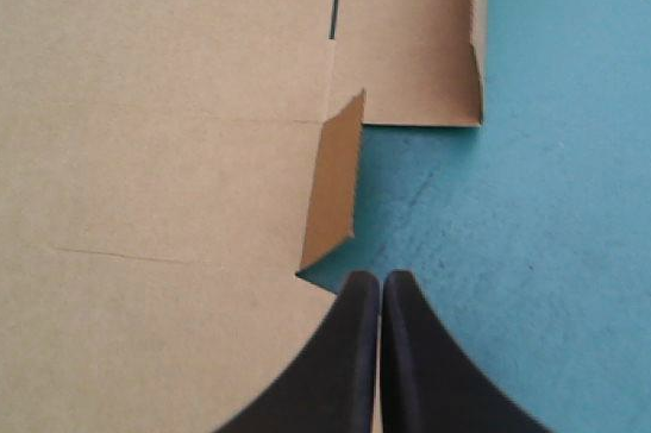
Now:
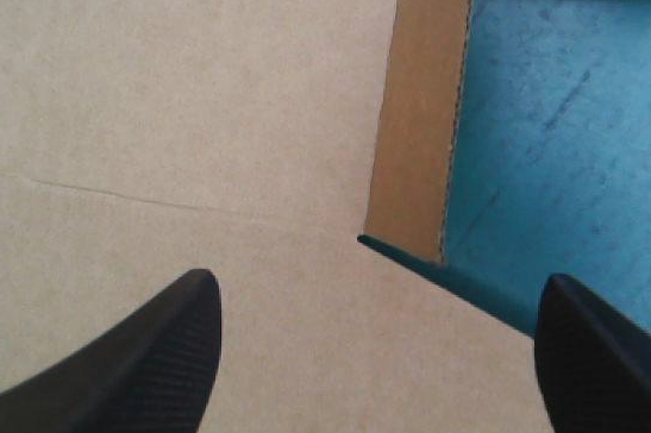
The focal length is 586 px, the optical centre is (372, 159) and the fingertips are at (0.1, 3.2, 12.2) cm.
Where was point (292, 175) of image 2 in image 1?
[251, 236]
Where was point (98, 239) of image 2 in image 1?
[101, 288]
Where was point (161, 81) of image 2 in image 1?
[160, 180]
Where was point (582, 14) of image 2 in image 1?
[426, 141]
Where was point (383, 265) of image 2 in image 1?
[312, 290]
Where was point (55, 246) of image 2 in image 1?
[64, 296]
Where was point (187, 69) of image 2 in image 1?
[180, 172]
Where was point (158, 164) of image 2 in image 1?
[154, 234]
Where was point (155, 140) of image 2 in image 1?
[152, 218]
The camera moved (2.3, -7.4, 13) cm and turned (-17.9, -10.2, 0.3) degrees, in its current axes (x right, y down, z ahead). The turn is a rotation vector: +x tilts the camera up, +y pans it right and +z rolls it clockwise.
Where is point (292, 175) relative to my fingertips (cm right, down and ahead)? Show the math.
Match in image 1: (251, 236)
Lens distortion: small
Without the rotation = (251, 236) rotated by (17.9, 10.2, -0.3) degrees = (357, 51)
Shift in y = 51 − 175 = -124 px
Pixels from centre = 51 − 159 = -108 px
Depth = (focal length × move down − pixels from centre × move ahead) / shift = (586 × (-7.4) − (-108) × 13) / (-124) = (-4336.4 − (-1404)) / (-124) = -2932.4 / (-124) = 23.6 cm
Right of the camera = (x − centre x) × depth / focal length = (292 − 372) × 23.6 / 586 = -3.2 cm
Down from the camera = (y − centre y) × depth / focal length = (175 − 159) × 23.6 / 586 = 0.6 cm
Offset = (right, down, depth) − fingertips = (-3.2, 0.6, 23.6) − (0.1, 3.2, 12.2) = (-3.3, -2.6, 11.4) cm
Between the fingers? no
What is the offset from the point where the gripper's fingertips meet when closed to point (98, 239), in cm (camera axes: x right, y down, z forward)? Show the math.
Match in image 1: (101, 288)
Lens distortion: small
Without the rotation = (101, 288) rotated by (17.9, 10.2, -0.3) degrees = (224, 101)
Shift in y = 101 − 239 = -138 px
Pixels from centre = 101 − 159 = -58 px
Depth = (focal length × move down − pixels from centre × move ahead) / shift = (586 × (-7.4) − (-58) × 13) / (-138) = (-4336.4 − (-754)) / (-138) = -3582.4 / (-138) = 26.0 cm
Right of the camera ≈ -12.0 cm
Down from the camera ≈ 3.5 cm
Offset = (right, down, depth) − fingertips = (-12.0, 3.5, 26.0) − (0.1, 3.2, 12.2) = (-12.1, 0.3, 13.8) cm
Between the fingers? no
